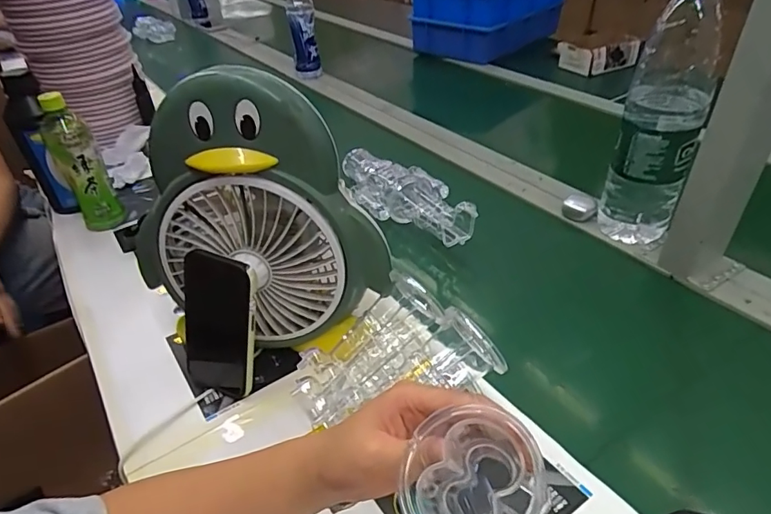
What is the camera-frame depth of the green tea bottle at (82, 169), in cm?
75.5
